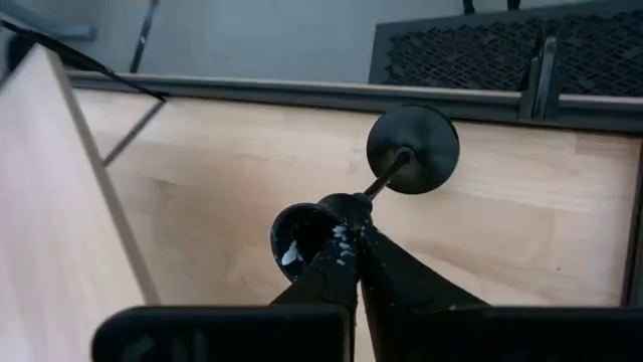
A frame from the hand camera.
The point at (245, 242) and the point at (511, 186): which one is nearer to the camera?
The point at (511, 186)
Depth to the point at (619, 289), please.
About 23.0 cm
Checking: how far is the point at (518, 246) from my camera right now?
About 25.8 cm
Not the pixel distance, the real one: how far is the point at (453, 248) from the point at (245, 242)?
About 21.2 cm
